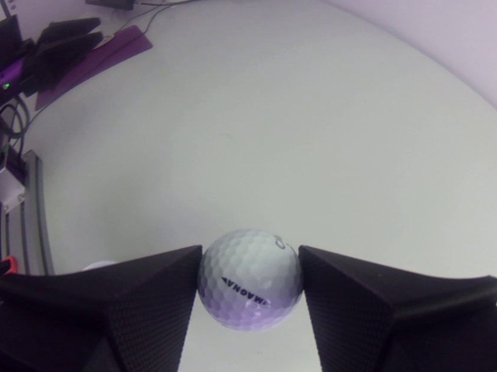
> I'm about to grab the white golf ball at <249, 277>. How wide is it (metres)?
0.049 metres
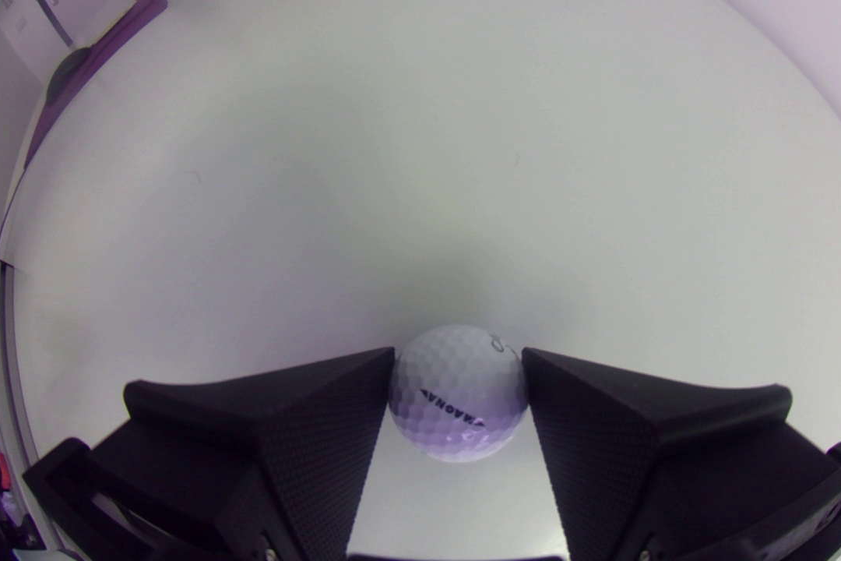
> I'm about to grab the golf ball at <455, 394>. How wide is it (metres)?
0.048 metres
